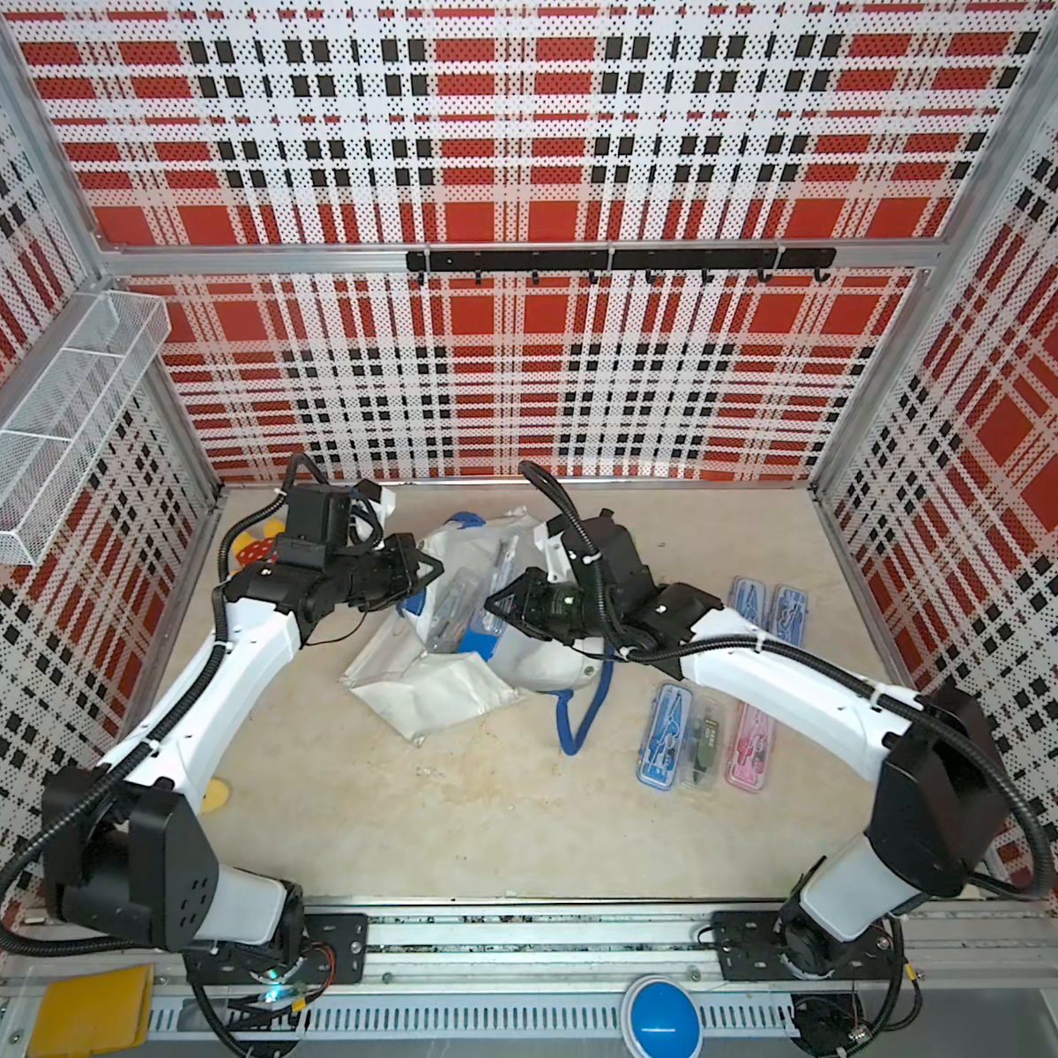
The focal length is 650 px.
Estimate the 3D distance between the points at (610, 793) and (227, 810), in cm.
51.0
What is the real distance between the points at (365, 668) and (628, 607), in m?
0.423
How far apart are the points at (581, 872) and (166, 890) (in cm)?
55.3
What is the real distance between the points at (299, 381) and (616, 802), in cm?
83.2
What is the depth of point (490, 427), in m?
1.206
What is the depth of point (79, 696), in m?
0.885
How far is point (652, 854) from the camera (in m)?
0.819
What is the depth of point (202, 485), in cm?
122.8
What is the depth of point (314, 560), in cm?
62.9
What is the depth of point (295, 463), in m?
0.656
